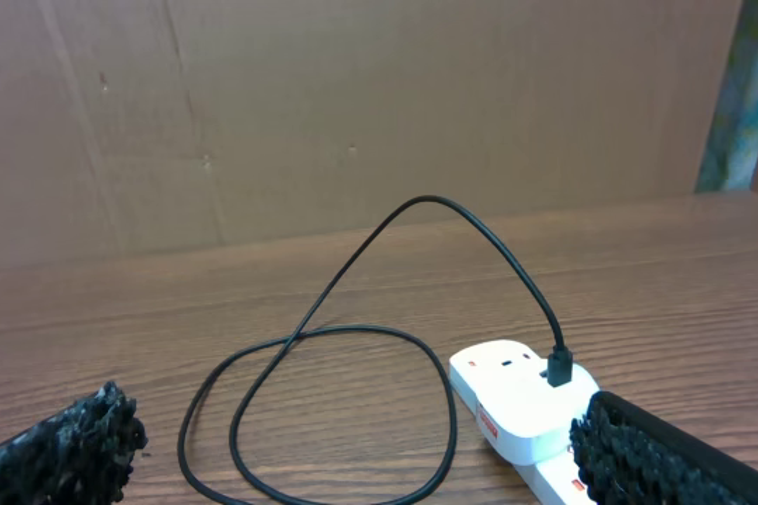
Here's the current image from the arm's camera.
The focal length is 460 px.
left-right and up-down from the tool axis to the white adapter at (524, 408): right 9.4 cm and down 12.7 cm
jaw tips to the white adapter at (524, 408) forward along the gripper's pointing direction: 13.5 cm
